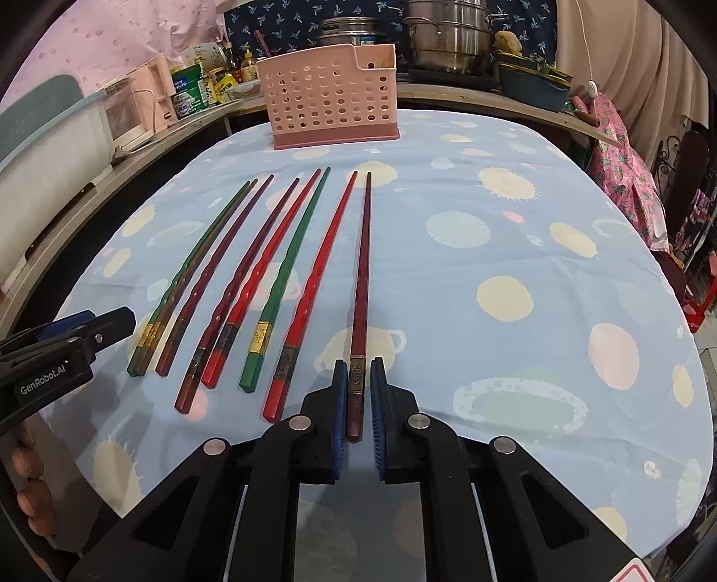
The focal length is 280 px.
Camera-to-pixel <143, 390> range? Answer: ~12.9 cm
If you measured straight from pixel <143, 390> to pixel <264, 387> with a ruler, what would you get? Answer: ~8.9 cm
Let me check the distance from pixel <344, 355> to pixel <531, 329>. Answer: ~10.4 cm
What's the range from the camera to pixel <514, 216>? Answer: ~20.0 cm
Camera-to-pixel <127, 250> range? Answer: ~23.7 cm
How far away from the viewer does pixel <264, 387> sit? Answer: ~12.9 cm
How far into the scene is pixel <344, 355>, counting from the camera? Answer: ~13.8 cm
